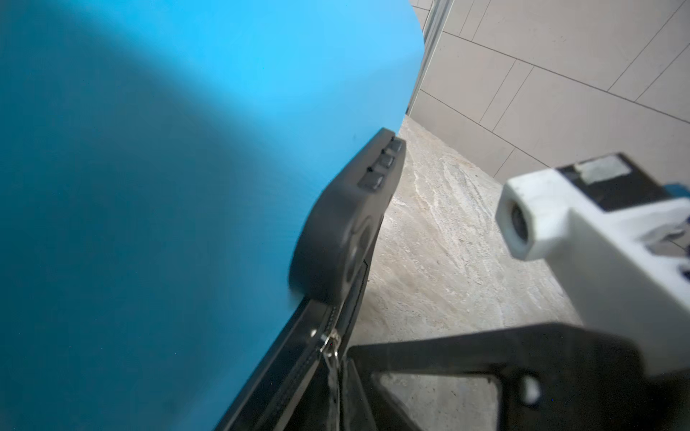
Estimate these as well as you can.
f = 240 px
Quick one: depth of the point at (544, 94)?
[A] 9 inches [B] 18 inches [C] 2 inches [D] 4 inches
[B]
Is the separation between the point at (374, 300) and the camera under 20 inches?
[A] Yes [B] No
[A]
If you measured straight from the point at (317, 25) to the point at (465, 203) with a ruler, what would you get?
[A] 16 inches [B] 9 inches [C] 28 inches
[A]
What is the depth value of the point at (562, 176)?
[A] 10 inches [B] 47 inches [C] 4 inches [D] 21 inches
[C]
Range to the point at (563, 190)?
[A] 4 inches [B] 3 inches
[A]
